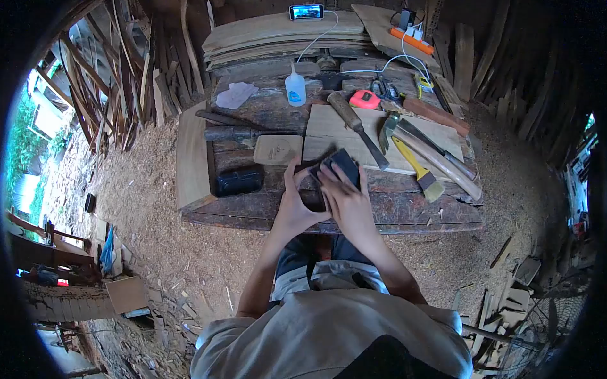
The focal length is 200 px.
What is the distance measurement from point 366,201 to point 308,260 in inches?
13.24

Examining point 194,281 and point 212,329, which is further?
point 194,281

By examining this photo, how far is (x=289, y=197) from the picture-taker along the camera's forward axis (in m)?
0.351

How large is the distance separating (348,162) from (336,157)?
0.025m

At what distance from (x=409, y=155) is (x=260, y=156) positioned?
33.4 centimetres

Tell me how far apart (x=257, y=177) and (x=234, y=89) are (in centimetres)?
29.3

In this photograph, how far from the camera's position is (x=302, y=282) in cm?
51.1

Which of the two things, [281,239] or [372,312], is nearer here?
[372,312]

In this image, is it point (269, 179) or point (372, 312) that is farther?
point (269, 179)

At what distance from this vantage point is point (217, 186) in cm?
41.8

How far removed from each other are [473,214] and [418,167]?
21.8 centimetres

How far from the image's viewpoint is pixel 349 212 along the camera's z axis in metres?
0.316

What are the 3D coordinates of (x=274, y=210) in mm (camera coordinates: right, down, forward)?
(-60, 43, 406)

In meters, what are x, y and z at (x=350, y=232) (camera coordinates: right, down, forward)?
(0.079, 0.073, 0.320)

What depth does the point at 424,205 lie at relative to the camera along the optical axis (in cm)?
38.6

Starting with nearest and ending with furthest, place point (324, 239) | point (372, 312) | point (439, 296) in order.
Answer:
point (372, 312)
point (324, 239)
point (439, 296)

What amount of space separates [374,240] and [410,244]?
1090 millimetres

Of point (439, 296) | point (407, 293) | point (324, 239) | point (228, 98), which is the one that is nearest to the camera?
point (407, 293)

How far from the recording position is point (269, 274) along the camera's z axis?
0.372 meters

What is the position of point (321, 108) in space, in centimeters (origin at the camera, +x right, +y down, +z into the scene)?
(4.5, -20.6, 46.6)

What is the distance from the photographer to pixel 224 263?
1.209 metres

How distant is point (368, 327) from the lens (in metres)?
0.218

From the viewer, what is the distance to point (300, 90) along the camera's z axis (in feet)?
1.452
